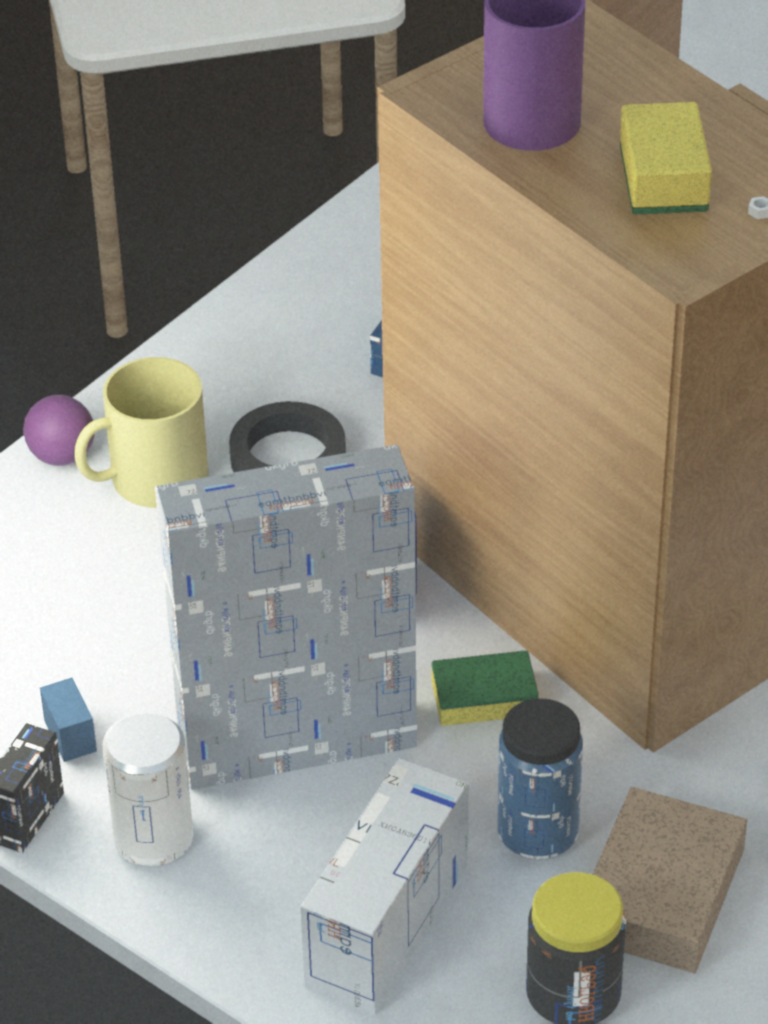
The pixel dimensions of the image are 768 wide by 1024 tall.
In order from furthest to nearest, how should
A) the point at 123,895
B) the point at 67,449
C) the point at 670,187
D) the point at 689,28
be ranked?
the point at 689,28
the point at 67,449
the point at 123,895
the point at 670,187

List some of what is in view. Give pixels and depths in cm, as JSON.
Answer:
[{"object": "sponge", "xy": [482, 686], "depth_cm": 253.1}, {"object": "jar", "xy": [539, 778], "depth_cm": 235.1}]

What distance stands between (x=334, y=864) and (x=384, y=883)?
4.3 cm

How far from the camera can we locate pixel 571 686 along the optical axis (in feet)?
8.412

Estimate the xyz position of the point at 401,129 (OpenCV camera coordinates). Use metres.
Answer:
(0.014, -0.307, 2.372)

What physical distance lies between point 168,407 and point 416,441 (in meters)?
0.295

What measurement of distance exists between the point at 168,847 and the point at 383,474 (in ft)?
1.187

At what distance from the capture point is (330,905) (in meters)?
2.264

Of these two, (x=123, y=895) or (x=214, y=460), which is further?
(x=214, y=460)

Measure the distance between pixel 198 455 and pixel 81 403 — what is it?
5.10 inches

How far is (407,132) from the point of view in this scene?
236.7cm

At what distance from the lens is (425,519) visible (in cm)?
264.0

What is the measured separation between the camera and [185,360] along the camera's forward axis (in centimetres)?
289.1

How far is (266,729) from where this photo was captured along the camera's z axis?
8.061 ft

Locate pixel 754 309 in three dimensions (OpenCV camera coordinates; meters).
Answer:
(0.281, -0.153, 2.234)

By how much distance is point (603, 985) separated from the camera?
2.268 metres

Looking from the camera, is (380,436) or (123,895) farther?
(380,436)

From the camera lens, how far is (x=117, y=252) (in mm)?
3912
